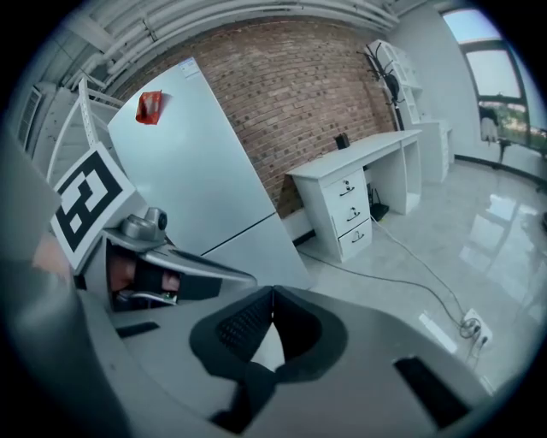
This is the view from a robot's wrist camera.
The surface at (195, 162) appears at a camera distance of 45.0 centimetres.
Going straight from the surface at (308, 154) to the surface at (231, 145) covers 88.4 centimetres.
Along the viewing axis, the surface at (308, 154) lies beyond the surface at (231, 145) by 65.6 centimetres.
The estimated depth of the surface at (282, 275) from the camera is 75.0 centimetres.
